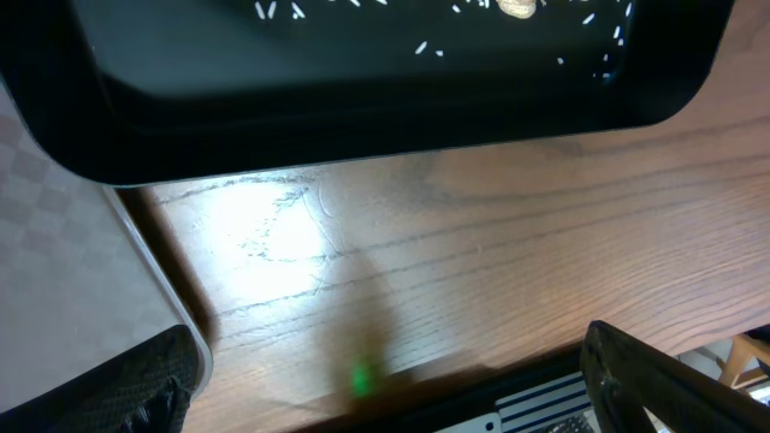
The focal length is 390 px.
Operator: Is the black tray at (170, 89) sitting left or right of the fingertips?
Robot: left
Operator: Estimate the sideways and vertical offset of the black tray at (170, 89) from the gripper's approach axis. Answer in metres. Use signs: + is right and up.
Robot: [-0.093, 0.051]
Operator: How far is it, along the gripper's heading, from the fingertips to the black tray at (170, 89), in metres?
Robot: 0.104
